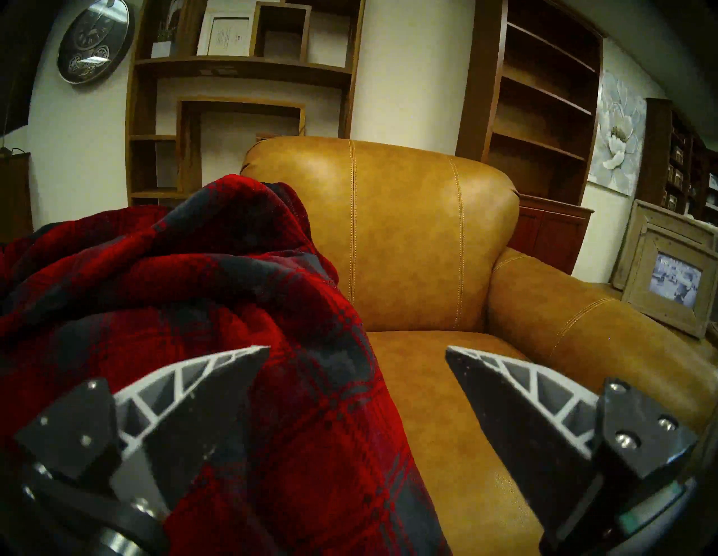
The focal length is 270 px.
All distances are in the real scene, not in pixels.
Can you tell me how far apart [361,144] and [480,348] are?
58.2 centimetres

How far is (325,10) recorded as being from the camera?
1250mm

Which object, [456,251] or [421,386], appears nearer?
[421,386]

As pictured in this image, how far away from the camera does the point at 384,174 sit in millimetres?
670

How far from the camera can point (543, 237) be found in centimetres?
159.2

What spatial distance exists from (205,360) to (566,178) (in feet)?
7.868

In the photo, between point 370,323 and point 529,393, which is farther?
point 370,323

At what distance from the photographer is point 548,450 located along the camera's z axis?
5.7 centimetres

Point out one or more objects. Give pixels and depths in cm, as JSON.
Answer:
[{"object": "blanket", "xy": [155, 291], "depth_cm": 19.4}]

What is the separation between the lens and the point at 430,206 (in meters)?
0.676

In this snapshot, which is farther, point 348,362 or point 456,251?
point 456,251

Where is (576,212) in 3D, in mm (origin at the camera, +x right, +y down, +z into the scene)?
(1406, -412, 1567)

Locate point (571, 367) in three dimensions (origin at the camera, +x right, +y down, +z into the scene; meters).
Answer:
(0.417, 0.177, 0.474)

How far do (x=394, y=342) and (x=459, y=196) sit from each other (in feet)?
1.381

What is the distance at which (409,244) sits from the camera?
0.655 meters

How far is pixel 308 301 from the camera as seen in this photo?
21.3cm

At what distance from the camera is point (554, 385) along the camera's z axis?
0.225 ft

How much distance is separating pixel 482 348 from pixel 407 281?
22.4cm
